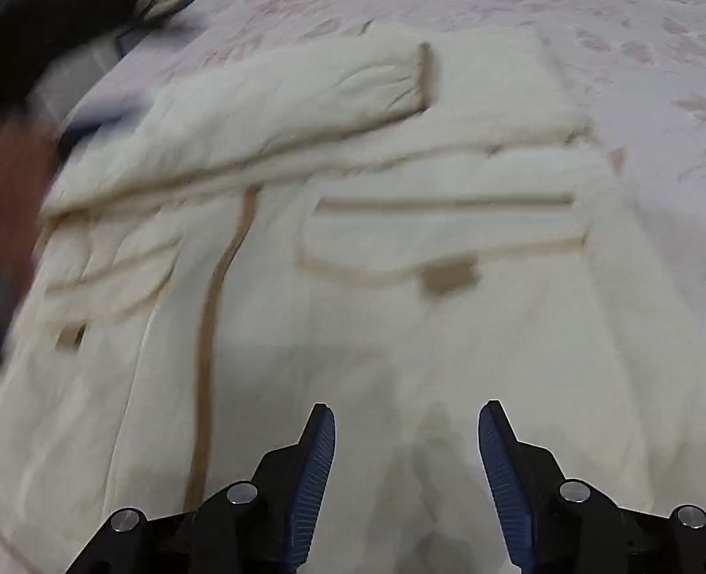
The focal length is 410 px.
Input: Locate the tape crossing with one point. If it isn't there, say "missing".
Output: missing
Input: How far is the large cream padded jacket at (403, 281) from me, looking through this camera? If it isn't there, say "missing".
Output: 0.199 m
